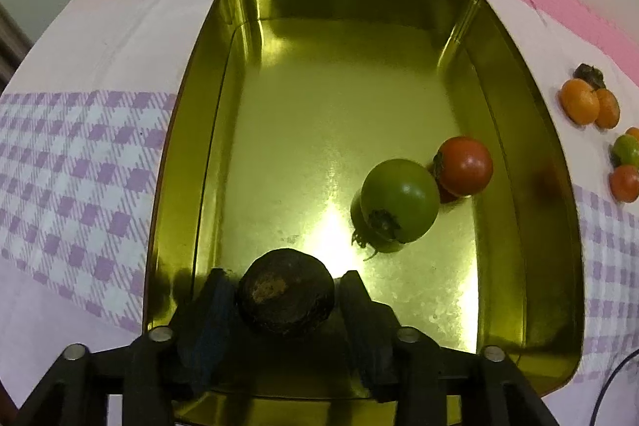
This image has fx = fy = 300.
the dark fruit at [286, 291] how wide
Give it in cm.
3.8cm
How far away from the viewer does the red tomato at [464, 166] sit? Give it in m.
0.123m
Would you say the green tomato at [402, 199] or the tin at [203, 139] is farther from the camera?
the tin
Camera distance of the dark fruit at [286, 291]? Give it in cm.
10.8cm
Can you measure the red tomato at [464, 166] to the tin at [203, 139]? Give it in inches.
5.0in
